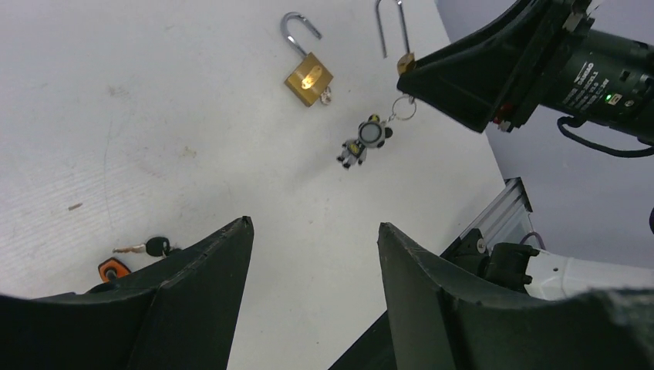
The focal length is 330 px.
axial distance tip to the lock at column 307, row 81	0.340 m
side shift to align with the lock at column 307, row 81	Left by 0.024 m
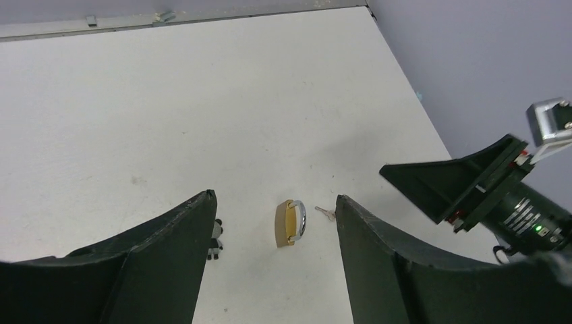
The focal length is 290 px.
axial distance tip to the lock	0.114 m
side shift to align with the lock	Right by 0.011 m
